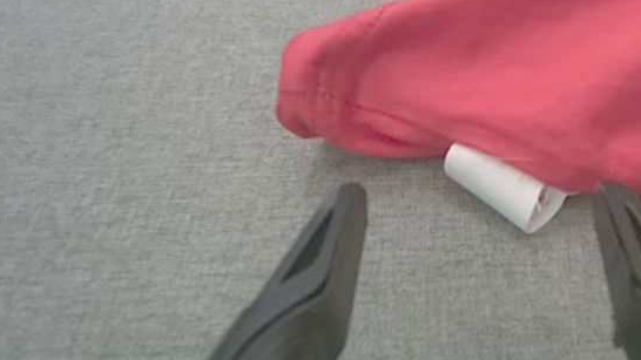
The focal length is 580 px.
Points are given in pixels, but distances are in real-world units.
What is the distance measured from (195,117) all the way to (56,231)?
4.8 centimetres

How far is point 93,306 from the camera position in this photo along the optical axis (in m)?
0.146

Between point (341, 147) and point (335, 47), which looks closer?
point (335, 47)

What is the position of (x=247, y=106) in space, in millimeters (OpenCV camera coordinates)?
(-21, -23, 185)

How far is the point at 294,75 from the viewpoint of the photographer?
145 mm

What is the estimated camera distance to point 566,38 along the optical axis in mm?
148

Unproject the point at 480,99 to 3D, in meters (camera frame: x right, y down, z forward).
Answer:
(0.040, -0.021, 0.141)

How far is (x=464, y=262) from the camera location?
0.134 m

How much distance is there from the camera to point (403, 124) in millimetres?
148

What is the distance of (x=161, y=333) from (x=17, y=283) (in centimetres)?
4.0

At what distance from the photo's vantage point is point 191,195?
0.537ft

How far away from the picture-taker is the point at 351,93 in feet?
0.487

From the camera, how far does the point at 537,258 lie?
131mm

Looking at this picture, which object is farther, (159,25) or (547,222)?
(159,25)

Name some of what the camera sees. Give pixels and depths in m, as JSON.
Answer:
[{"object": "rolled white tag", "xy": [505, 185], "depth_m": 0.135}]

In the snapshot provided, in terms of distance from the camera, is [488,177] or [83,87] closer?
[488,177]

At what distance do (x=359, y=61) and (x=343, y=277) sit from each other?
0.072m

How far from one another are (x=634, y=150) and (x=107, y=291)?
12.9 centimetres
